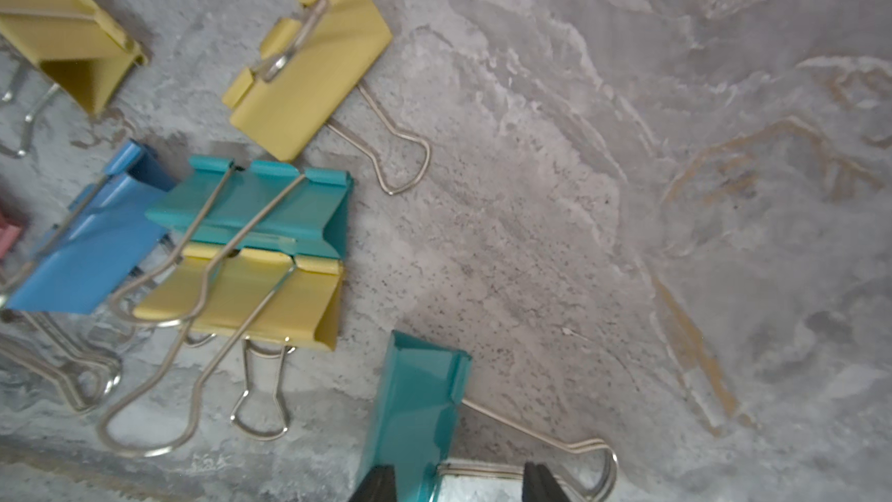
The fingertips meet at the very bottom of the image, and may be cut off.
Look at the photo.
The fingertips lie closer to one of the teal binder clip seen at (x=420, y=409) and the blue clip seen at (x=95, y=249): the teal binder clip.
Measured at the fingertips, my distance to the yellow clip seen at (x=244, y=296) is 8.0 cm.
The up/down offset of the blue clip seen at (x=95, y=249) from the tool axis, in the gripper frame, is 5.0 cm up.
